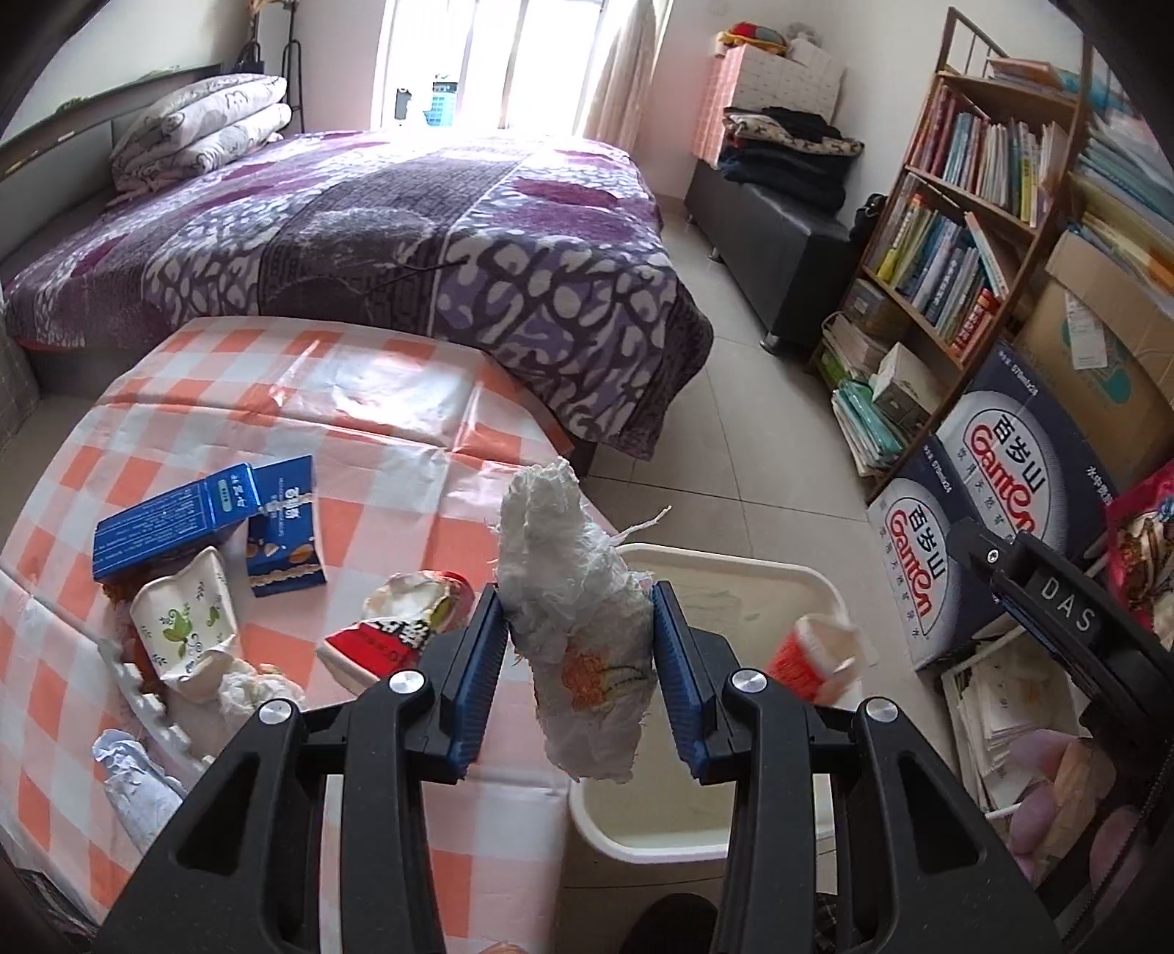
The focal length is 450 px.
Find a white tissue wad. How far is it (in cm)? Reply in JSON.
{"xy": [577, 607], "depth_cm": 9.8}
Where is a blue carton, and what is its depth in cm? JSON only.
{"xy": [283, 561], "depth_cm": 24.9}
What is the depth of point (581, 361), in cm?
48.8
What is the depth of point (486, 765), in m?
0.216
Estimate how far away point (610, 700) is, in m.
0.102
